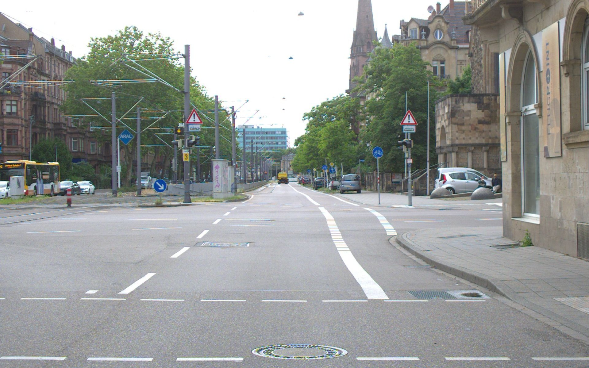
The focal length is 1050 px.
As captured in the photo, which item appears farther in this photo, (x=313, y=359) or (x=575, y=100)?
(x=575, y=100)

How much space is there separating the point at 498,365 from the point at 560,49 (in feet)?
35.1

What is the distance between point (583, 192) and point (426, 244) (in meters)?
6.05

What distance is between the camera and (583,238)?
54.2ft

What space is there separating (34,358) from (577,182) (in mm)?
10817

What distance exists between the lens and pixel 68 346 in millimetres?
8835

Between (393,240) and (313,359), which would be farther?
(393,240)

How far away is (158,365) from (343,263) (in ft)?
34.4

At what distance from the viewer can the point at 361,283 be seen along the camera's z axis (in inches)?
572

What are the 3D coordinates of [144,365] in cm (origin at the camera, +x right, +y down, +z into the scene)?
(-115, 143, 815)

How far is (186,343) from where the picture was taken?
29.8ft

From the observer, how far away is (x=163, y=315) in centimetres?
1102

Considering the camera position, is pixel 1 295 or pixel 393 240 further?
pixel 393 240

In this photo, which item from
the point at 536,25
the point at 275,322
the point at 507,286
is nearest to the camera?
the point at 275,322

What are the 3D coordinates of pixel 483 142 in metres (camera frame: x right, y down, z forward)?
(13.06, -2.56, 71.88)

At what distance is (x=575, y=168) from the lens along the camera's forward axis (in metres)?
16.9

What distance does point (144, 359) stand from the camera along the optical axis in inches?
328

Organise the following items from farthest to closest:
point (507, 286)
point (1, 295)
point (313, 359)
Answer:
point (507, 286) → point (1, 295) → point (313, 359)

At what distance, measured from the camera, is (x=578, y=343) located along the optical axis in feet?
30.1

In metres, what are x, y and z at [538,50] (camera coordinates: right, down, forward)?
(4.73, -2.48, 20.24)

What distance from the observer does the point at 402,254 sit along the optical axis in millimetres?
20730

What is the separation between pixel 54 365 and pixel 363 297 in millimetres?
5571

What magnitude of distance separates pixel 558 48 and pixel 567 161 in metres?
1.92
